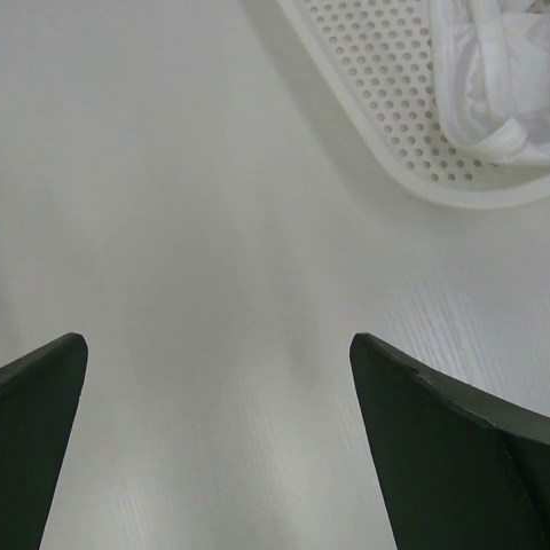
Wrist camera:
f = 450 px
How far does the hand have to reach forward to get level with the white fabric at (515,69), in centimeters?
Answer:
Something like 24.9 cm.
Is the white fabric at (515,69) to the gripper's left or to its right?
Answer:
Going by the photo, right.
